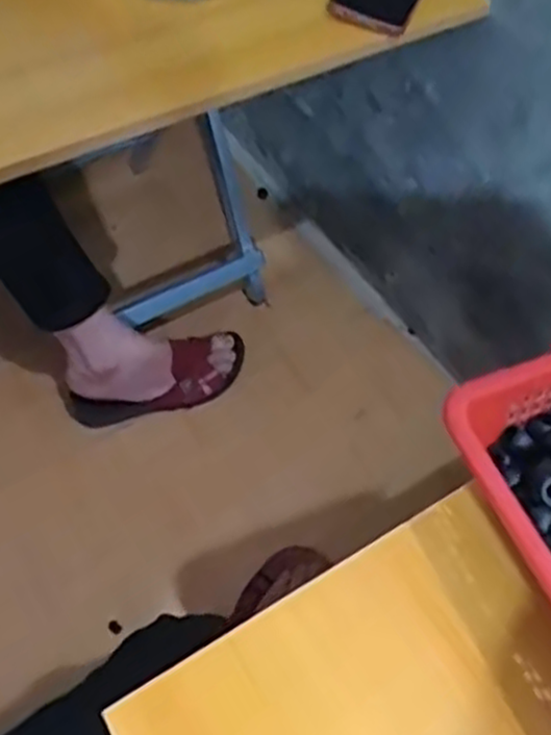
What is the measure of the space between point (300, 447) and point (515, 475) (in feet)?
2.232

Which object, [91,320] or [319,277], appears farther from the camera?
[319,277]

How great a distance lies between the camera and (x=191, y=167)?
1.218 m

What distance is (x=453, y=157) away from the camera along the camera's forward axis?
917mm

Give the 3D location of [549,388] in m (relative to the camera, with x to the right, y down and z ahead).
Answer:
(0.145, 0.011, 0.417)

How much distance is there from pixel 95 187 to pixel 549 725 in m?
1.016

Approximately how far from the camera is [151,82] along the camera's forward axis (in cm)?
67.4

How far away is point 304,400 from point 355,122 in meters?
0.397

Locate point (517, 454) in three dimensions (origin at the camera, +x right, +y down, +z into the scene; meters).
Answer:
(0.124, 0.044, 0.406)

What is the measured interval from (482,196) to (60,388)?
0.588 metres

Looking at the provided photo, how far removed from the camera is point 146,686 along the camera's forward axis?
37.6 centimetres

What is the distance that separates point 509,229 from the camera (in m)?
0.893

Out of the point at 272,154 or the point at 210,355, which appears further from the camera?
the point at 272,154

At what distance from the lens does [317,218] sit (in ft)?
4.309

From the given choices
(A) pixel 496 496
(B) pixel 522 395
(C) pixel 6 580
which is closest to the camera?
(A) pixel 496 496

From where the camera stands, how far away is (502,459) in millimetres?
412

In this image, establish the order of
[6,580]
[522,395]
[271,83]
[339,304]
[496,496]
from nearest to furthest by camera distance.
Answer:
[496,496] < [522,395] < [271,83] < [6,580] < [339,304]

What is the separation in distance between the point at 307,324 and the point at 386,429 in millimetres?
196

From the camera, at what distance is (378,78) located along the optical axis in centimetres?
97.1

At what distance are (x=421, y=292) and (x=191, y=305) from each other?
13.07 inches

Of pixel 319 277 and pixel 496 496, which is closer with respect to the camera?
pixel 496 496

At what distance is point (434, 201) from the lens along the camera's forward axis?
3.253 ft

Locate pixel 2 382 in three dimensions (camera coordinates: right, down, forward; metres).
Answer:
(-0.357, 0.019, 1.020)
